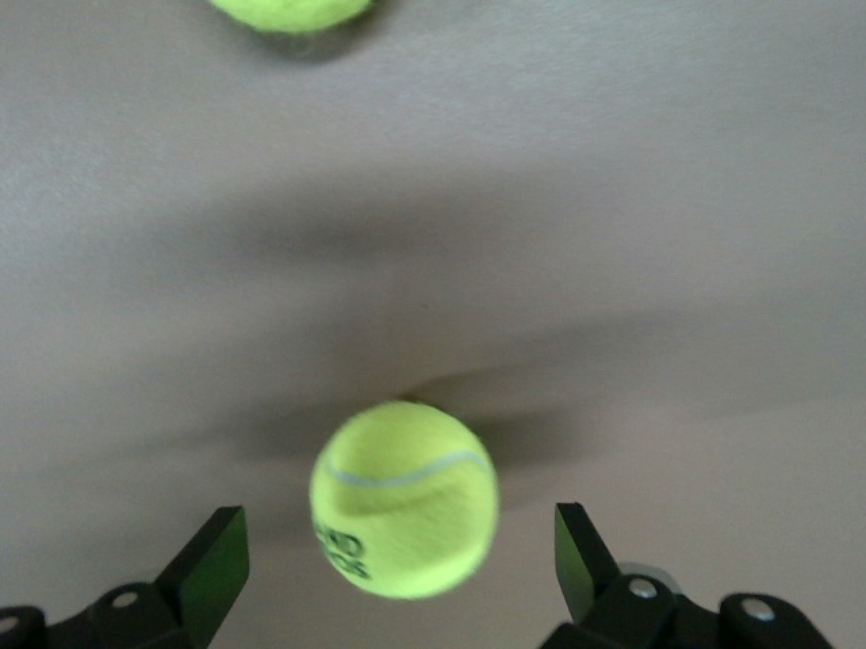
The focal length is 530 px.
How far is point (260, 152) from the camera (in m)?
0.18
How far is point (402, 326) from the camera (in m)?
0.20
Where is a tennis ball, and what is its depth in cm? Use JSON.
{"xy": [403, 492], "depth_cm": 16.2}
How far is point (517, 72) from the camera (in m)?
0.17
